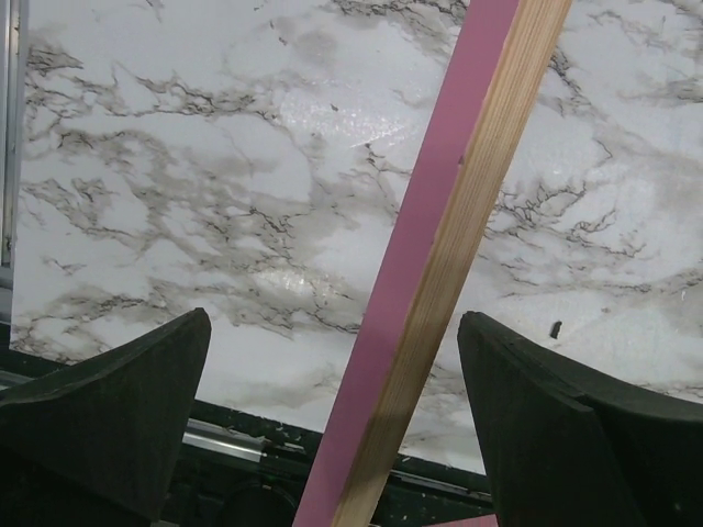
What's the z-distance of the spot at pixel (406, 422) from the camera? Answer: 0.124 meters.
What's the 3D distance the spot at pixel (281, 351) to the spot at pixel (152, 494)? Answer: 0.223 meters.
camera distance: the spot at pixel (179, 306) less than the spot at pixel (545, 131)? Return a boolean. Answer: False
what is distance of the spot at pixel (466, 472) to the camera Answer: 0.336 meters.
